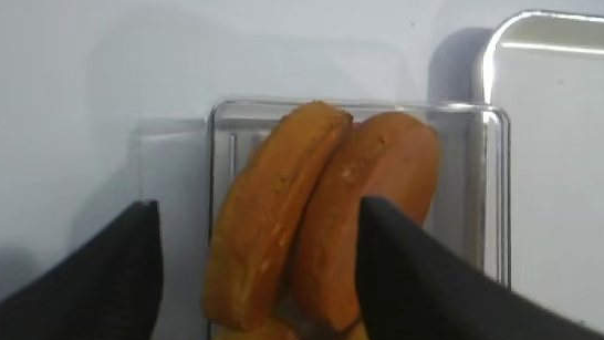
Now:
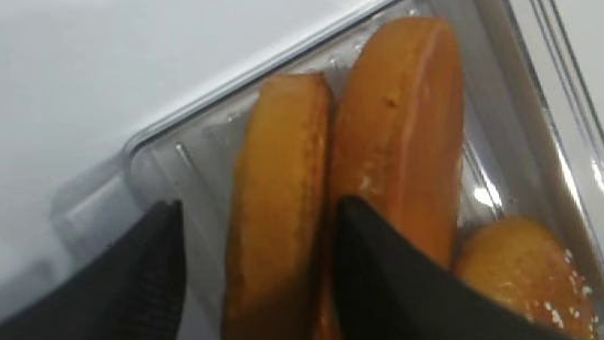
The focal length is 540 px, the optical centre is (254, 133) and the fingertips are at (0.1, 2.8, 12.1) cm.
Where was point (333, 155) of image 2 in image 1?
[336, 153]
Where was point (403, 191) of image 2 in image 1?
[365, 190]
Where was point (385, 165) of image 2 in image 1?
[363, 168]
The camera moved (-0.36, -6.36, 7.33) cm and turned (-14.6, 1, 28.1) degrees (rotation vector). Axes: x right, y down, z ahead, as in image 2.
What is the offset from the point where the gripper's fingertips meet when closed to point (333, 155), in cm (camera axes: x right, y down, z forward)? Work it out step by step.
Match in image 1: (336, 153)
Lens distortion: small
Without the rotation = (336, 153) rotated by (14.6, -1, -28.1) degrees = (295, -21)
Disparity in y = -21 - 155 = -176 px
Pixels from centre = -21 - 133 = -154 px
Depth = (focal length * move down - pixels from centre * move ahead) / disparity = (540 * (-6.36) - (-154) * 7.33) / (-176) = (-3434.4 - (-1128.82)) / (-176) = -2305.58 / (-176) = 13.1 cm
Right of the camera = (x - centre x) * depth / focal length = (333 - 254) * 13.1 / 540 = 1.9 cm
Down from the camera = (y - centre y) * depth / focal length = (155 - 133) * 13.1 / 540 = 0.5 cm
Offset = (right, down, depth) - fingertips = (1.9, 0.5, 13.1) - (0.1, 2.8, 12.1) = (1.8, -2.3, 1.0) cm
Would the fingertips close on that exact spot? no
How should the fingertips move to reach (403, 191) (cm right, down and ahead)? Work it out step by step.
Match in image 1: (365, 190)
Lens distortion: small
Without the rotation = (365, 190) rotated by (14.6, -1, -28.1) degrees = (338, -1)
Disparity in y = -1 - 191 = -192 px
Pixels from centre = -1 - 133 = -134 px
Depth = (focal length * move down - pixels from centre * move ahead) / disparity = (540 * (-6.36) - (-134) * 7.33) / (-192) = (-3434.4 - (-982.22)) / (-192) = -2452.18 / (-192) = 12.8 cm
Right of the camera = (x - centre x) * depth / focal length = (403 - 254) * 12.8 / 540 = 3.5 cm
Down from the camera = (y - centre y) * depth / focal length = (191 - 133) * 12.8 / 540 = 1.4 cm
Offset = (right, down, depth) - fingertips = (3.5, 1.4, 12.8) - (0.1, 2.8, 12.1) = (3.4, -1.4, 0.7) cm
Would the fingertips close on that exact spot? maybe
